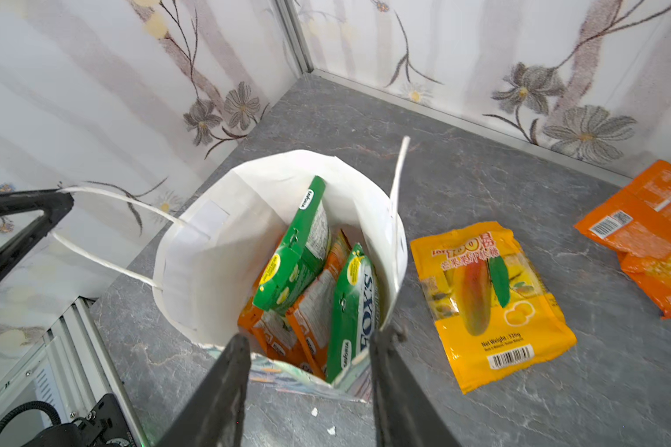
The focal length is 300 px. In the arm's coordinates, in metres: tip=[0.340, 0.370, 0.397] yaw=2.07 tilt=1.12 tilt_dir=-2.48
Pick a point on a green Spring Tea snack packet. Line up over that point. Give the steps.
Green Spring Tea snack packet: pixel (297, 262)
Going straight down, the gripper lands at: (393, 402)
Error right in the image ≈ -0.057 m
Error up in the image ≈ 0.096 m
Image right, in the arm's axes = (cos(yaw), sin(yaw)) = (cos(2.07), sin(2.07)) = (-0.479, 0.878)
Image up, in the arm's axes = (-sin(yaw), cos(yaw)) = (-0.878, -0.479)
Move = error right × image right + error up × image up = -0.057 × (-0.479, 0.878) + 0.096 × (-0.878, -0.479) = (-0.057, -0.096) m
Target = tip + move = (0.340, 0.370) + (-0.057, -0.096) = (0.283, 0.274) m
Distance to move = √((-0.057)² + (-0.096)²) = 0.112 m
Lined up already (within 0.02 m)? 0.112 ≥ 0.02, so no
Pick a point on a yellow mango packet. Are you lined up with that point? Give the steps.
Yellow mango packet: pixel (499, 320)
Going straight down, the gripper lands at: (393, 402)
Error right in the image ≈ 0.136 m
Error up in the image ≈ 0.072 m
Image right, in the arm's axes = (cos(yaw), sin(yaw)) = (cos(2.07), sin(2.07)) = (-0.479, 0.878)
Image up, in the arm's axes = (-sin(yaw), cos(yaw)) = (-0.878, -0.479)
Move = error right × image right + error up × image up = 0.136 × (-0.479, 0.878) + 0.072 × (-0.878, -0.479) = (-0.128, 0.085) m
Target = tip + move = (0.340, 0.370) + (-0.128, 0.085) = (0.212, 0.455) m
Distance to move = √((-0.128)² + 0.085²) = 0.154 m
Lined up (within 0.02 m)? 0.154 ≥ 0.02, so no
